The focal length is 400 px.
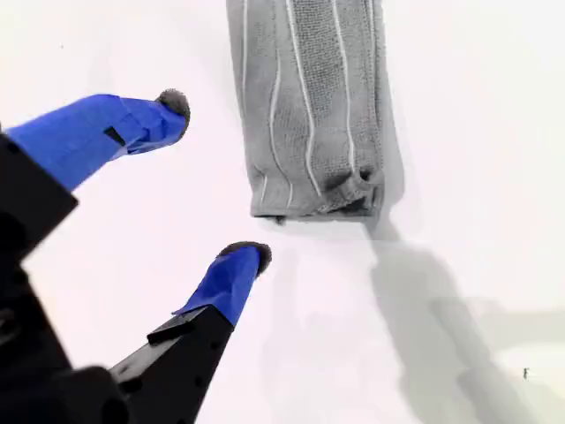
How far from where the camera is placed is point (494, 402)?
20.8 cm

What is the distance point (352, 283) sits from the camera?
24.6 cm

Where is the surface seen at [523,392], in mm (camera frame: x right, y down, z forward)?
(119, 91, 200)

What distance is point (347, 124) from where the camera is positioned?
20.4 cm

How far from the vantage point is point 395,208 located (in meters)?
0.228

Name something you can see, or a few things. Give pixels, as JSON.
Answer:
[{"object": "towel", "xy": [309, 106]}]

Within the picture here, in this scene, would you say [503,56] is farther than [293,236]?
No

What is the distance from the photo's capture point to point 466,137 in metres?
0.199

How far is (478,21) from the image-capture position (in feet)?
0.609

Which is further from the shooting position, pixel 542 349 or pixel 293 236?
pixel 293 236

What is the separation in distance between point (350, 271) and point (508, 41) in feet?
0.474

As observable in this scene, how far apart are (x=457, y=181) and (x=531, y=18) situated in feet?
0.256

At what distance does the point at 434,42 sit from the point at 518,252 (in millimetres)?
110

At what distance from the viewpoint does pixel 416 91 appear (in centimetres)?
20.9

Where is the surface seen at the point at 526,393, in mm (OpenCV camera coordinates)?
(121, 91, 199)

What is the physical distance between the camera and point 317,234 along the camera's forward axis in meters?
0.252
